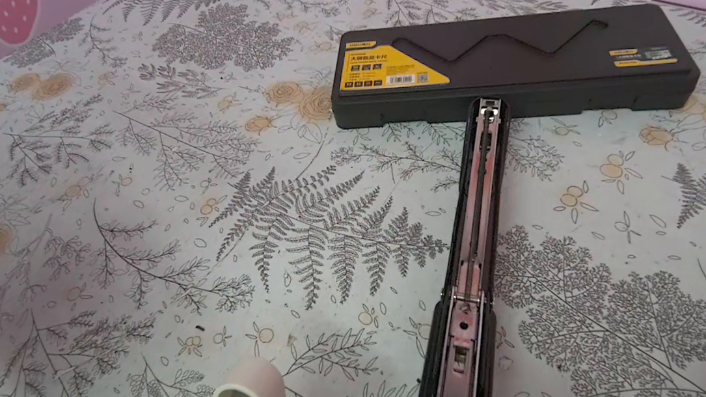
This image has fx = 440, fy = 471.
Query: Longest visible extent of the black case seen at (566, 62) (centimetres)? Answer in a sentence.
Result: End to end, the black case seen at (566, 62) spans about 24.4cm.
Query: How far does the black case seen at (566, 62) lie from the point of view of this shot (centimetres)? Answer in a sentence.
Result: Looking through the camera, the black case seen at (566, 62) is about 30.6cm away.
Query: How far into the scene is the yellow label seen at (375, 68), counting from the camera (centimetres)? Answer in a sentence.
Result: Relative to the camera, the yellow label seen at (375, 68) sits at a depth of 33.0cm.
